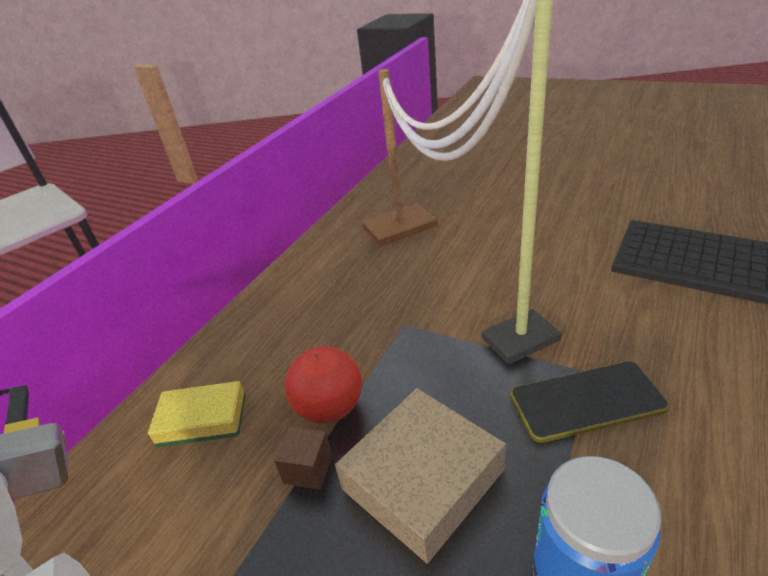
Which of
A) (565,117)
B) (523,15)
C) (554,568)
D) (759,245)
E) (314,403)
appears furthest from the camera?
(565,117)

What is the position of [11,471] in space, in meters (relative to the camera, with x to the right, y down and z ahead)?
(-0.274, 0.135, 0.381)

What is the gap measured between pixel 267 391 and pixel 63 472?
247 millimetres

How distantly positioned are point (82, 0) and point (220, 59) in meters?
0.89

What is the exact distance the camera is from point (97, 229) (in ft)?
8.81

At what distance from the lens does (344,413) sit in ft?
1.80

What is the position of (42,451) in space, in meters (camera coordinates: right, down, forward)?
(-0.255, 0.122, 0.388)

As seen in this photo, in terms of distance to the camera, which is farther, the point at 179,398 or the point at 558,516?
the point at 179,398

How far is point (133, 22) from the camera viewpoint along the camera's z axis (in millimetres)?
3411

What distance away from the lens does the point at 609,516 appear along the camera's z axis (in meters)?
0.34

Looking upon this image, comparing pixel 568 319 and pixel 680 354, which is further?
pixel 568 319

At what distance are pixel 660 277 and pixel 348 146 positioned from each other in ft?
2.59

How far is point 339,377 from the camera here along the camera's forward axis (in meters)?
0.54

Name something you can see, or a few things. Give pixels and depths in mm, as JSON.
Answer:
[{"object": "jar", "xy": [596, 521], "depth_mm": 334}, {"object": "box", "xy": [421, 471], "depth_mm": 467}]

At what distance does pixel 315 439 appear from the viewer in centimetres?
51.3

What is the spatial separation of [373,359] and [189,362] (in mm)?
245

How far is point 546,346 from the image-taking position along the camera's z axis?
62.7cm

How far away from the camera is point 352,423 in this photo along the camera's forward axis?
57.2cm
